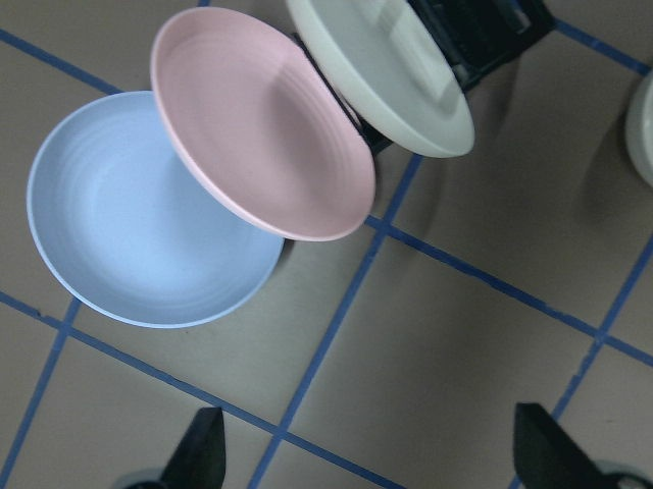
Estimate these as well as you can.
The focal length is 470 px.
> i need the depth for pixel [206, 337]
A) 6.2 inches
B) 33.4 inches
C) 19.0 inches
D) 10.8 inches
C) 19.0 inches
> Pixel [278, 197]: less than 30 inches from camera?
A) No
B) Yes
B) Yes
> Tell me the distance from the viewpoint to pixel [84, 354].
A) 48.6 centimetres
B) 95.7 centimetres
A) 48.6 centimetres
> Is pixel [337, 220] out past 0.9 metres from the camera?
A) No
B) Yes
A) No
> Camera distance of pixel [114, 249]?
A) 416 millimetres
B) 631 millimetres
A) 416 millimetres
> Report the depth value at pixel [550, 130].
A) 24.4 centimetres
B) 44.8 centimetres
B) 44.8 centimetres
